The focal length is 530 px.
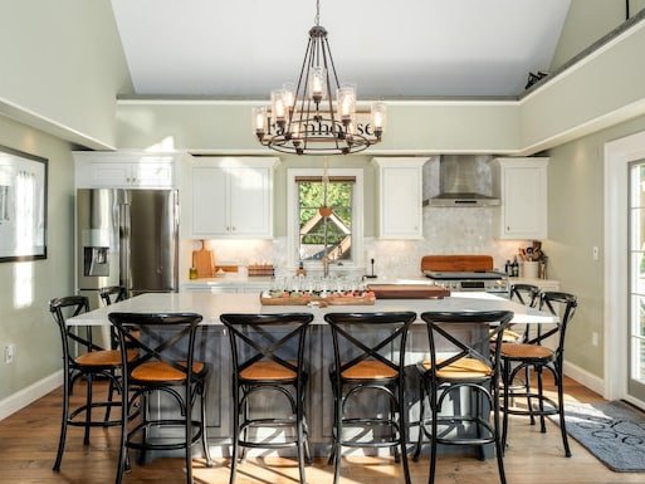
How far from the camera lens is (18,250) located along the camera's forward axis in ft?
14.7

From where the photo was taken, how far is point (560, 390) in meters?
3.29

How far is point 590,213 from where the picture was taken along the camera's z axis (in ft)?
16.0

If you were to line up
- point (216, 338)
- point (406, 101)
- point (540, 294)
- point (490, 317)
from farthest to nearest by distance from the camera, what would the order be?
point (406, 101) > point (540, 294) > point (216, 338) > point (490, 317)

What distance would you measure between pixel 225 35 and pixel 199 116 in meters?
0.87

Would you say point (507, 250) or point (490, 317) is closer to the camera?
point (490, 317)

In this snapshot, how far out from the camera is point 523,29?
535 centimetres

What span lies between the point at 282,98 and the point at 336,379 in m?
1.67

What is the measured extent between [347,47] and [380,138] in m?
2.63

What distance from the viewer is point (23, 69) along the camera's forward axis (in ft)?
12.3

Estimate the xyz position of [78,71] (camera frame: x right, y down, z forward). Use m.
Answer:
(-2.10, -1.48, 4.64)

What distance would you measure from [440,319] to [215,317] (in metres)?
1.32

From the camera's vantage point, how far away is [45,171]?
4.91m

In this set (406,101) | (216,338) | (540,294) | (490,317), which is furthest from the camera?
(406,101)

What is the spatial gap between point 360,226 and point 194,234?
186cm

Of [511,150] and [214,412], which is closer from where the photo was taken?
[214,412]

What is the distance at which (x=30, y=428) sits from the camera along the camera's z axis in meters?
4.02

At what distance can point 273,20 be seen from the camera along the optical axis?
538 cm

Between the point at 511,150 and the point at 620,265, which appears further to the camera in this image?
the point at 511,150

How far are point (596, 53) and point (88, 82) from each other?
4.33 metres

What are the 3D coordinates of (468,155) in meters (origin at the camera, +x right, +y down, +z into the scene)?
(1.62, -0.96, 5.79)

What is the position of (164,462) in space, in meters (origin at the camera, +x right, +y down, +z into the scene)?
(-1.00, 1.39, 3.38)

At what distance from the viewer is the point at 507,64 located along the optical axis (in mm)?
5669
